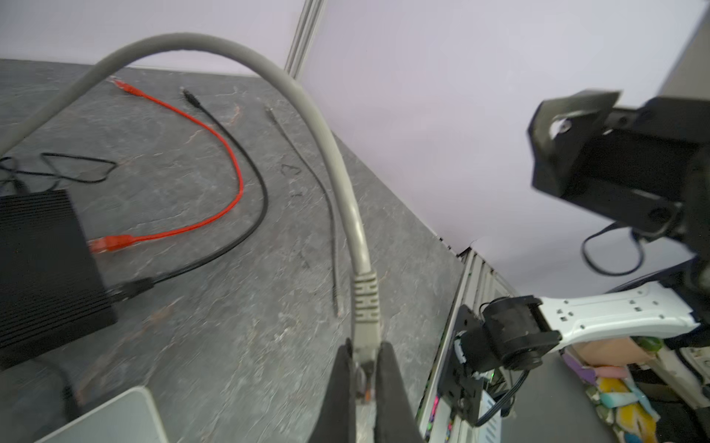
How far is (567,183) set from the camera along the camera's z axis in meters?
0.17

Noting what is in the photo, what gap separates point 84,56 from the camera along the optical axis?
1.329 feet

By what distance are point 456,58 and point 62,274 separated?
0.71 m

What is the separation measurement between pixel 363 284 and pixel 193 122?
50.0 centimetres

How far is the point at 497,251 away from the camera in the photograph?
2.218ft

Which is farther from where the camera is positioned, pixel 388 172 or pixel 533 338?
pixel 388 172

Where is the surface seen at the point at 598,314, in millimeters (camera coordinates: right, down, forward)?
(340, 129, 355)

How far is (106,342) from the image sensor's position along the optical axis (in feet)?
0.74

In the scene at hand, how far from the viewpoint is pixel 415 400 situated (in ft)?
1.13

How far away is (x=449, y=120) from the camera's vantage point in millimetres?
615

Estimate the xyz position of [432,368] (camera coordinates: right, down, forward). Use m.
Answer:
(0.118, 0.228, 0.405)

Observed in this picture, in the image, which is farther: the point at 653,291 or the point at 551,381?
the point at 551,381

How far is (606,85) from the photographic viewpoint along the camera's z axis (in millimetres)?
475

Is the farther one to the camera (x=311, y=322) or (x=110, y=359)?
(x=311, y=322)

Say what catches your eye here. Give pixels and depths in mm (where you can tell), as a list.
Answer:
- black lead [266,198]: 420 mm
- red patch cable [240,177]
- plug [364,360]: 80 mm

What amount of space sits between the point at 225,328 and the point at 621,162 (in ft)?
1.22

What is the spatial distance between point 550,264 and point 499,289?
0.14 meters

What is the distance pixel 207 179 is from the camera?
1.264ft
